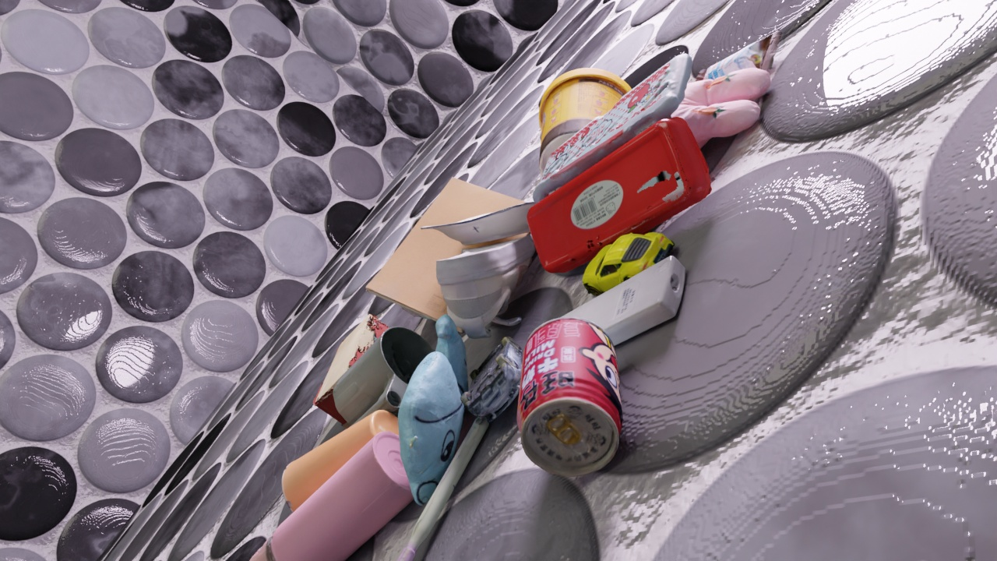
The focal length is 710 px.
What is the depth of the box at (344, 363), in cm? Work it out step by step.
Opposite edges: (373, 315), (328, 415)
Actual size across the line of sight ≈ 15.6 cm
Size in the image = √((373 - 328)² + (415 - 315)²) = 110 px
Depth = focal length × actual size / size in the image = 710 × 15.6 / 110 = 100.7 cm
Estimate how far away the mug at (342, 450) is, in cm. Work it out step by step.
Opposite edges: (284, 494), (391, 413)
Actual size across the line of sight ≈ 13.7 cm
Size in the image = √((391 - 284)² + (494 - 413)²) = 134 px
Depth = focal length × actual size / size in the image = 710 × 13.7 / 134 = 72.6 cm
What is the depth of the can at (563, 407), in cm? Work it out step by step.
Opposite edges: (569, 318), (569, 476)
Actual size across the line of sight ≈ 10.5 cm
Size in the image = 476 - 318 = 158 px
Depth = focal length × actual size / size in the image = 710 × 10.5 / 158 = 47.2 cm
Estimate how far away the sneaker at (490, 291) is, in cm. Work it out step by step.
Opposite edges: (436, 278), (534, 251)
Actual size across the line of sight ≈ 11.1 cm
Size in the image = √((534 - 436)² + (278 - 251)²) = 102 px
Depth = focal length × actual size / size in the image = 710 × 11.1 / 102 = 77.3 cm
